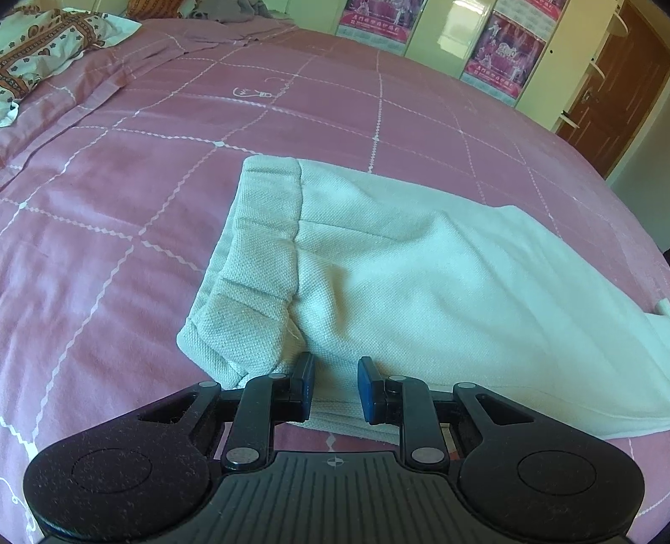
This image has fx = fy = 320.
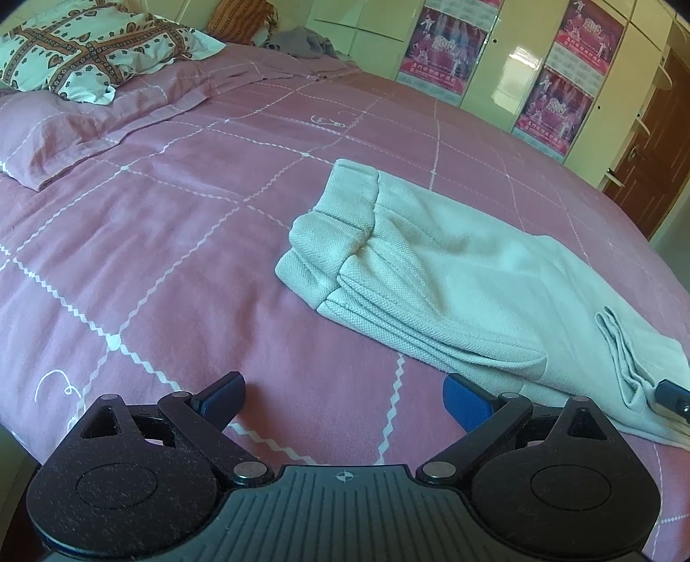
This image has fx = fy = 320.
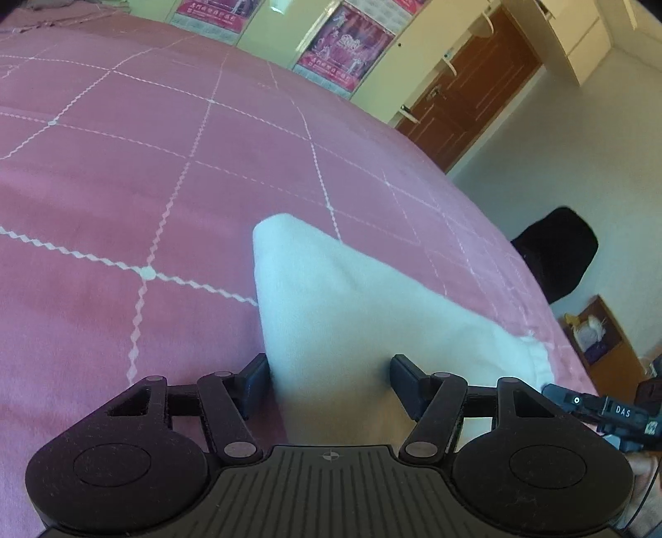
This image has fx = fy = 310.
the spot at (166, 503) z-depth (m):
0.042
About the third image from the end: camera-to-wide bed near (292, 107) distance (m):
0.404
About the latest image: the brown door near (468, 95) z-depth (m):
2.241
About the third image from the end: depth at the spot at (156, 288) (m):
0.168
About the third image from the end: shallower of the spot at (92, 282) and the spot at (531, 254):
spot at (92, 282)
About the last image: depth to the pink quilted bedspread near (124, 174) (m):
0.200
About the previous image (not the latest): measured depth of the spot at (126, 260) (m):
0.185
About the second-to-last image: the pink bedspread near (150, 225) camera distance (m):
0.213
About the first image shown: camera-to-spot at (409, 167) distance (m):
0.376
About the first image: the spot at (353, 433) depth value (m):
0.135
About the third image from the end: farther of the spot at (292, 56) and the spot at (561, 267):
spot at (292, 56)
